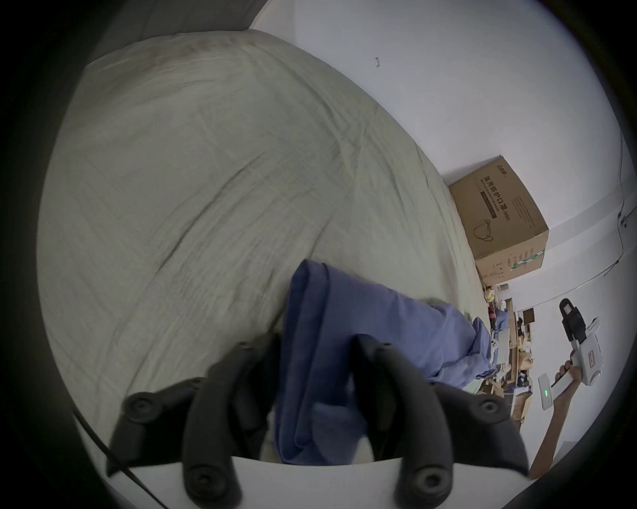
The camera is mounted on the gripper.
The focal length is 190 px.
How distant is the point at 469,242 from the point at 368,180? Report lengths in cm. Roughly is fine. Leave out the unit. 99
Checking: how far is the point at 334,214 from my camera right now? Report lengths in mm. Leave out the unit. 175
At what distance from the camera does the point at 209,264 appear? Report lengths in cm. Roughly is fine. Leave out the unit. 10
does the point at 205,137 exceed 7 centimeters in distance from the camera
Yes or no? yes
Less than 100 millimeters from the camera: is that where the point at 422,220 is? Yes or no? no
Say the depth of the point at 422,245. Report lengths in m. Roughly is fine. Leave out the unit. 0.29
